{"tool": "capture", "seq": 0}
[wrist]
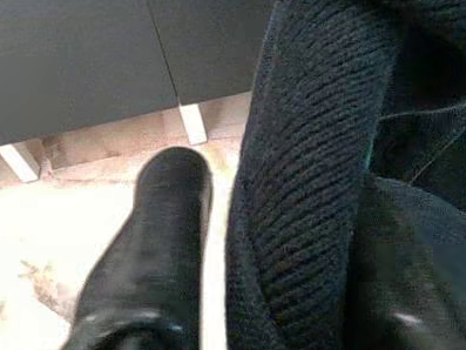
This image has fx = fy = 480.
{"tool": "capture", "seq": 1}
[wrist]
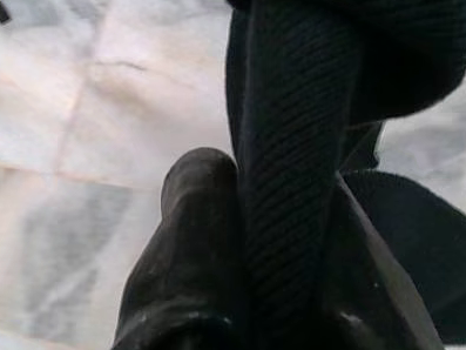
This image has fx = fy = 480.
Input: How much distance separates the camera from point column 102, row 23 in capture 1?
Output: Close to 80cm.
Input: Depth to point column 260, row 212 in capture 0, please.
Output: Maybe 6cm.
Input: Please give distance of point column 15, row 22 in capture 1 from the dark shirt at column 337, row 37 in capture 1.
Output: approx 90cm
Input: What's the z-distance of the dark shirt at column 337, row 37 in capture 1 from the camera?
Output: 6cm from the camera.
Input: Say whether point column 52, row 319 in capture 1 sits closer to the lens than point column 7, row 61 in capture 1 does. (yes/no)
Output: Yes
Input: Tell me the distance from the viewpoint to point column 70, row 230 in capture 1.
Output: Estimated at 71cm.
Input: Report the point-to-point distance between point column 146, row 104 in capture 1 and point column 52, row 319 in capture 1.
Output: About 35cm.
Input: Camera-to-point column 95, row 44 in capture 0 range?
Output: I'd estimate 71cm.
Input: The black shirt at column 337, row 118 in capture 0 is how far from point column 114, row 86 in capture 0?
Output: Best guess: 77cm.
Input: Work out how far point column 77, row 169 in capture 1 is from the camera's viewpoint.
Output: Approximately 74cm.
